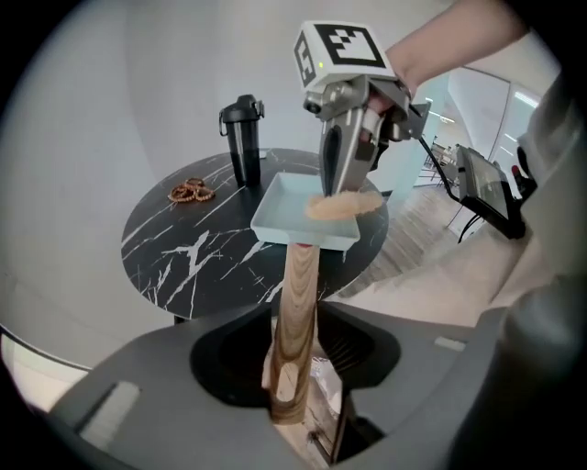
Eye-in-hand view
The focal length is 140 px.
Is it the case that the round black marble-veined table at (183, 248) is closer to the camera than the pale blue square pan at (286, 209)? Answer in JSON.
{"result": true}

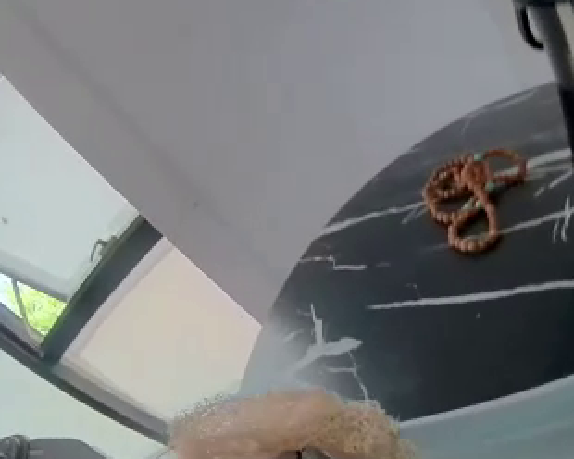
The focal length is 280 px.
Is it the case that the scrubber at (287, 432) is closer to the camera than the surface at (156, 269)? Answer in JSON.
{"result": true}

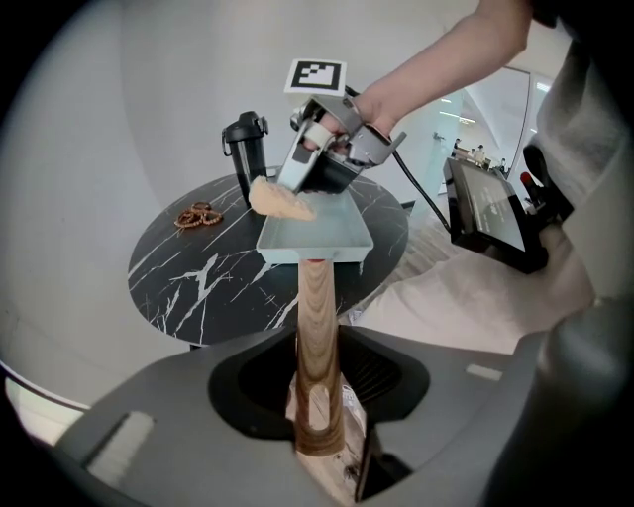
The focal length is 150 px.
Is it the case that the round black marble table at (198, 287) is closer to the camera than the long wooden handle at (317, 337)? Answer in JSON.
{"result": false}

